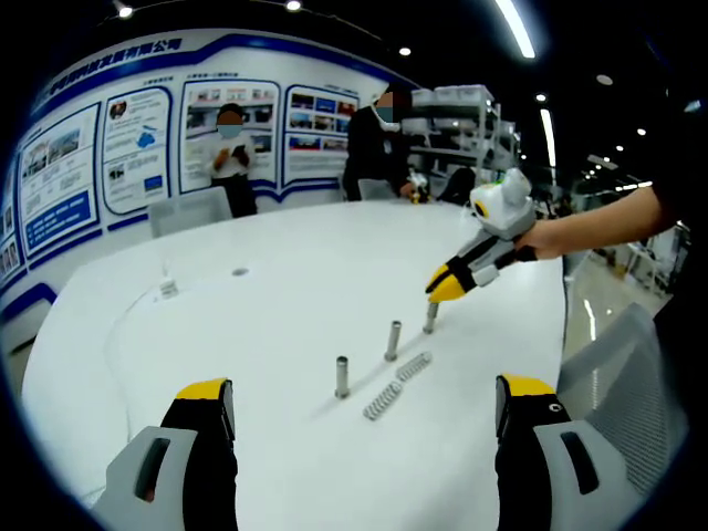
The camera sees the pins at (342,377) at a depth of 22 cm.
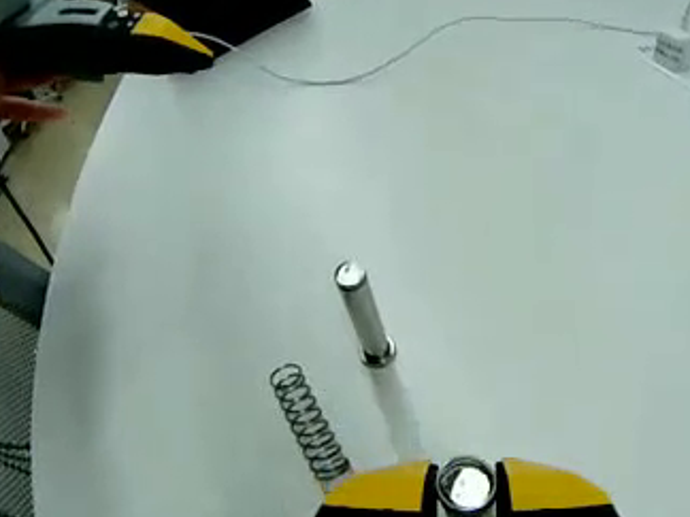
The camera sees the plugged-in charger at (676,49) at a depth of 30 cm.
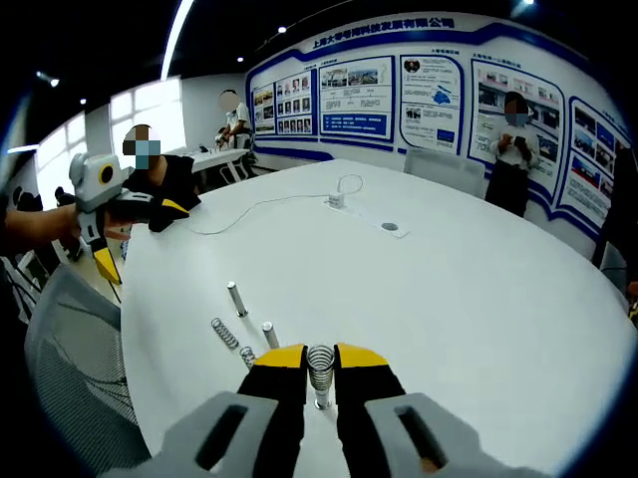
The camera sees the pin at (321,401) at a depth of 16 cm.
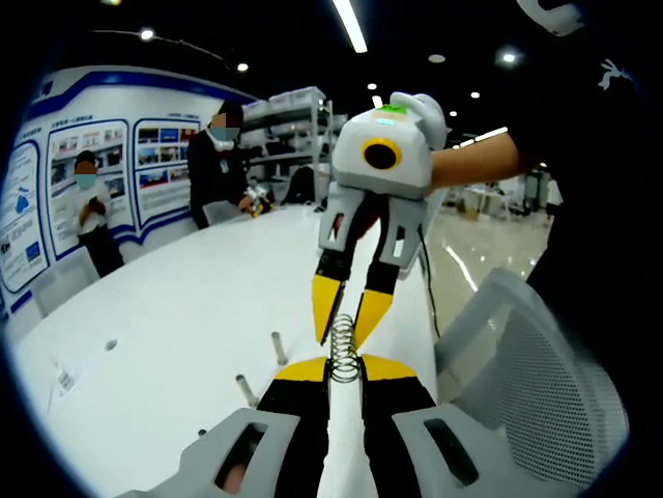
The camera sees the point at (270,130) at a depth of 326 cm.
